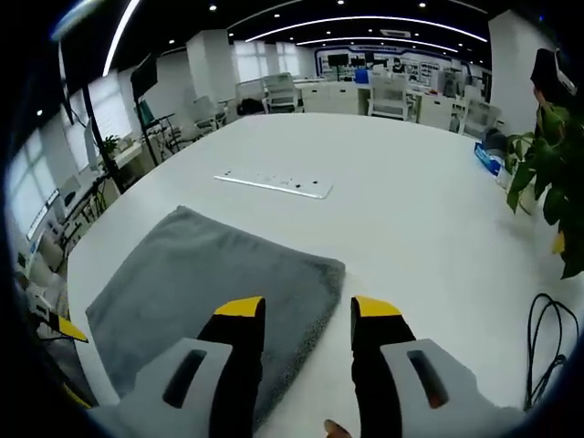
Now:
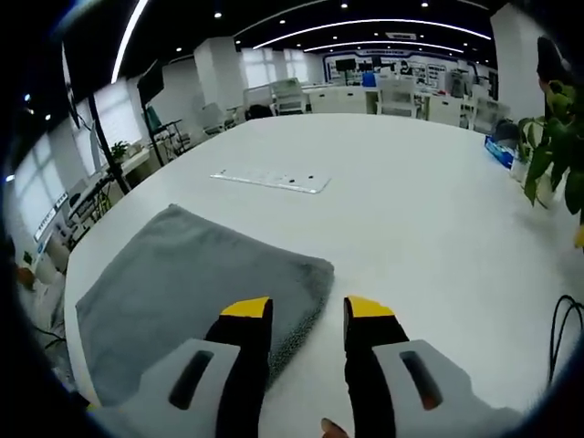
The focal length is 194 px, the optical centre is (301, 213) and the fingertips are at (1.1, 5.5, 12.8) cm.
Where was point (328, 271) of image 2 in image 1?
[340, 270]
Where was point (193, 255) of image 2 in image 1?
[211, 258]
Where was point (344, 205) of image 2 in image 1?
[347, 211]
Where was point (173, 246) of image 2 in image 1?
[187, 250]
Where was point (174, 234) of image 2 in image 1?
[187, 237]
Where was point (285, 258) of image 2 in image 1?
[301, 259]
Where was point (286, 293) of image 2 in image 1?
[305, 291]
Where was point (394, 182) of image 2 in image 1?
[391, 189]
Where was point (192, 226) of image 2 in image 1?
[207, 230]
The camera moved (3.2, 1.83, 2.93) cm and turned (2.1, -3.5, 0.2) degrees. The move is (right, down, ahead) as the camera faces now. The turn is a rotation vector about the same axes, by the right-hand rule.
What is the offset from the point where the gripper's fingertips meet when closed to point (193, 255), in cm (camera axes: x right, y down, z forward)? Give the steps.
Same point in image 1: (211, 258)
Lens distortion: too large to triangulate
Estimated depth ≈ 22.3 cm
Right of the camera ≈ -14.2 cm
Down from the camera ≈ 5.7 cm
From the fingertips = (right, down, depth) - fingertips = (-14.2, 5.7, 22.3) - (1.1, 5.5, 12.8) = (-15.3, 0.2, 9.5) cm
Between the fingers? no
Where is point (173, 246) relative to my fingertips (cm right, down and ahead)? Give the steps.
Same point in image 1: (187, 250)
Lens distortion: too large to triangulate
Estimated depth ≈ 24.1 cm
Right of the camera ≈ -19.1 cm
Down from the camera ≈ 5.0 cm
From the fingertips = (right, down, depth) - fingertips = (-19.1, 5.0, 24.1) - (1.1, 5.5, 12.8) = (-20.2, -0.5, 11.3) cm
Between the fingers? no
